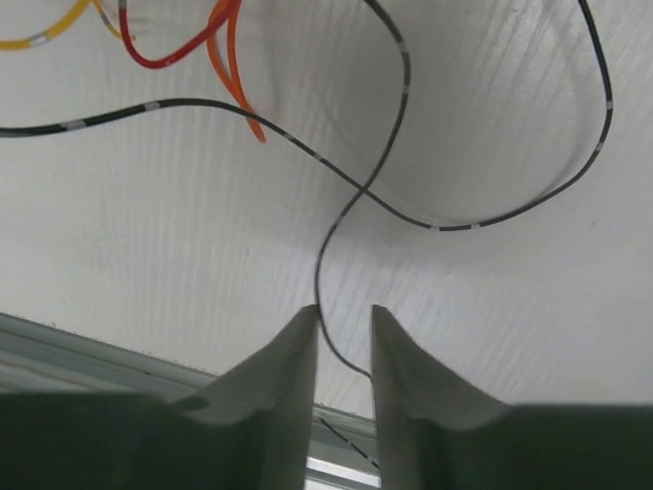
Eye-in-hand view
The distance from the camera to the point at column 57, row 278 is 20.5 centimetres.
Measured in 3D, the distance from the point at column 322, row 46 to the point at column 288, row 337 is 8.5 centimetres.
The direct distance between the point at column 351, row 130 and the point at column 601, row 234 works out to 9.1 centimetres.
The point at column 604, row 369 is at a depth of 18.6 centimetres.
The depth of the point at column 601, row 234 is 15.6 centimetres.
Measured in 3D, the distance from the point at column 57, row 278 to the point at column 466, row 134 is 17.5 centimetres.
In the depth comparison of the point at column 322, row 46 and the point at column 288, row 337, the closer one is the point at column 288, row 337.
